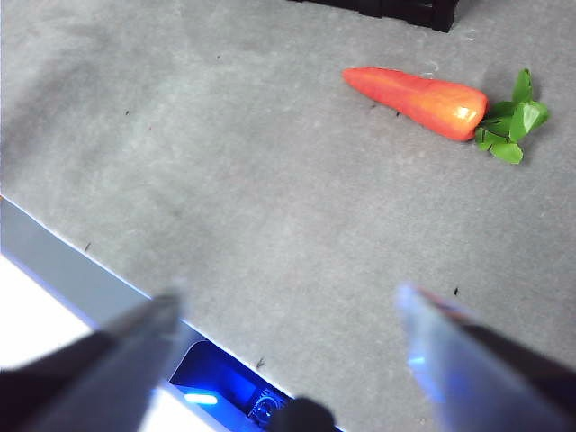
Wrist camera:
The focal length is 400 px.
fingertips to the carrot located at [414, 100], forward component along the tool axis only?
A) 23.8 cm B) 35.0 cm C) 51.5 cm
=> A) 23.8 cm
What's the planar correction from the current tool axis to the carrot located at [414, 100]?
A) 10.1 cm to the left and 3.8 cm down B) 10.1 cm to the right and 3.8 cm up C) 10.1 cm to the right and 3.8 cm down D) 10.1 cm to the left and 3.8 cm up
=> B) 10.1 cm to the right and 3.8 cm up
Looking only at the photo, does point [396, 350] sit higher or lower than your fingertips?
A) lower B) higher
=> A) lower
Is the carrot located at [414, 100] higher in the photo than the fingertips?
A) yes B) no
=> A) yes
